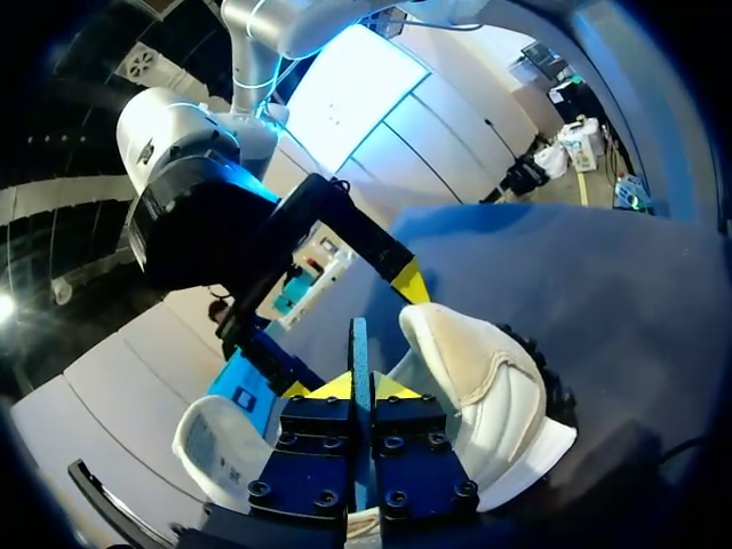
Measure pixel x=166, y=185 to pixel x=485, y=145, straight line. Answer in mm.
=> 2454 millimeters.
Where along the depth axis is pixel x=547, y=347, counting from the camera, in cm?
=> 14.1 centimeters.
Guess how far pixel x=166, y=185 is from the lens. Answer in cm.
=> 7.1 centimeters.
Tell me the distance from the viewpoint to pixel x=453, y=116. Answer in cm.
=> 172.4 centimeters.
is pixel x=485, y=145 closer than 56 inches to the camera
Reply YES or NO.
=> NO.
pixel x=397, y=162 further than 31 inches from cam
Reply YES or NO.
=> YES.
